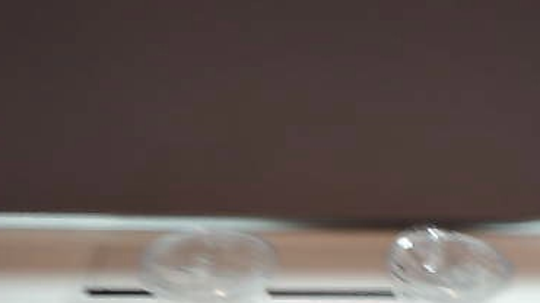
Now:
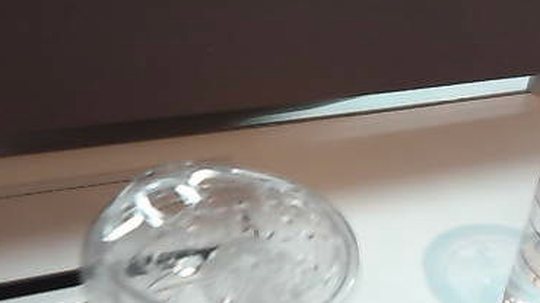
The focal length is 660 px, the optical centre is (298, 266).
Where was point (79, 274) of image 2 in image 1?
[361, 292]
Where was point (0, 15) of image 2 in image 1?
[344, 153]
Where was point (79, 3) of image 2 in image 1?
[385, 150]
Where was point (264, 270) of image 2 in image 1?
[465, 273]
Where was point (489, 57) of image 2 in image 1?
out of view
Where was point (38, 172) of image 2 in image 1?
[342, 240]
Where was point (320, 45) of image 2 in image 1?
[527, 184]
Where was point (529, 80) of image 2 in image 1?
out of view
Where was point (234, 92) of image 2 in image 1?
[466, 207]
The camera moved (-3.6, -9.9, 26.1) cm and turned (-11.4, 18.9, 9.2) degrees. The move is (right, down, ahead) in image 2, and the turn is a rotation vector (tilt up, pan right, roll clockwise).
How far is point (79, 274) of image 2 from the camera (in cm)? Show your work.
In image 1: (361, 292)
Lens distortion: small
With the camera's turn undone = (361, 292) rotated by (11.4, -18.9, -9.2) degrees = (132, 165)
Disparity in y = 165 − 274 = -109 px
Pixels from centre = 165 − 266 = -101 px
Depth = (focal length × move down − pixels from centre × move ahead) / disparity = (660 × (-9.9) − (-101) × 26.1) / (-109) = (-6534 − (-2636.1)) / (-109) = -3897.9 / (-109) = 35.8 cm
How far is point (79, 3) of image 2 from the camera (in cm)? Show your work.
In image 1: (385, 150)
Lens distortion: small
With the camera's turn undone = (385, 150) rotated by (11.4, -18.9, -9.2) degrees = (131, 9)
Disparity in x = 131 − 79 = 52 px
Pixels from centre = 131 − 298 = -167 px
Depth = (focal length × move right − pixels from centre × move ahead) / disparity = (660 × (-3.6) − (-167) × 26.1) / 52 = (-2376 − (-4358.7)) / 52 = 1982.7 / 52 = 38.1 cm
